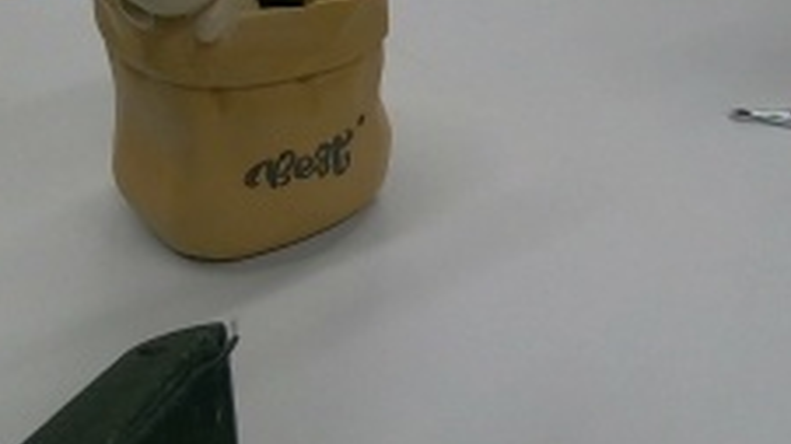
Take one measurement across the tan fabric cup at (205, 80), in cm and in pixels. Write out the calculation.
Actual size: about 7.2 cm
Edges: (112, 83), (378, 77)
Apparent size = sqrt((378 - 112)^2 + (83 - 77)^2) = 266 px
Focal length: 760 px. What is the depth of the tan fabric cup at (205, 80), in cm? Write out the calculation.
Depth = focal length * actual size / apparent size = 760 * 7.2 / 266 = 20.6 cm
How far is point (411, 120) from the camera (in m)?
0.29
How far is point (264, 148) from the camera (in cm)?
20.6
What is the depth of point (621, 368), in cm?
21.9
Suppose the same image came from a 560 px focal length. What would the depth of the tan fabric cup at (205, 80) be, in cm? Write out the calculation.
Depth = focal length * actual size / apparent size = 560 * 7.2 / 266 = 15.2 cm
